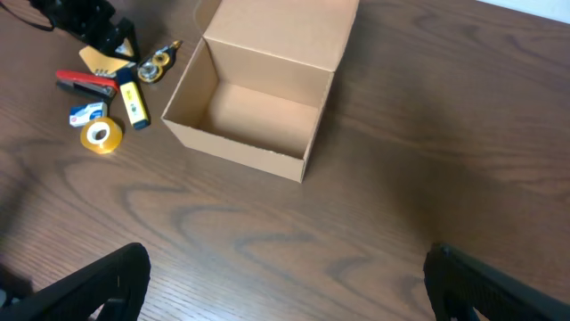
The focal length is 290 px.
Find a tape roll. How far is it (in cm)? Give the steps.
Position in the image: (101, 133)
Edges: (89, 123), (114, 149)
Apparent span = √((114 − 89)² + (149 − 123)²) = 36 px
Real span ≈ 5.7 cm
Distance from the camera = focal length × real span ÷ apparent span = 290 × 5.7 ÷ 36 = 45.9 cm
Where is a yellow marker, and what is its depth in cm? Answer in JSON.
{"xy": [126, 79], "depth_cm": 47.9}
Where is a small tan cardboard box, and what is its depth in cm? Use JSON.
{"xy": [242, 115], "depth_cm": 47.3}
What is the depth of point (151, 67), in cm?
49.2
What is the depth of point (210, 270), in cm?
39.6
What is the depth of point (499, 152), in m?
0.448
